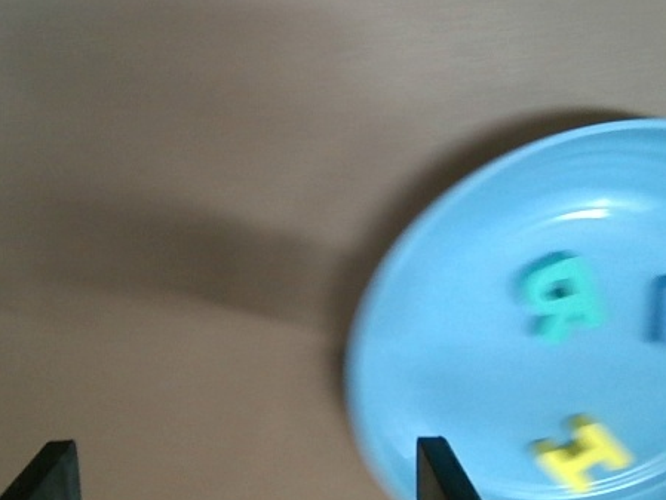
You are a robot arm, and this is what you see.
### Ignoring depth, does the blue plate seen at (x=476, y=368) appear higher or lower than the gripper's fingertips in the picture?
higher

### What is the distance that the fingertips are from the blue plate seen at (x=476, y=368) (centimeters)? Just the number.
11.8

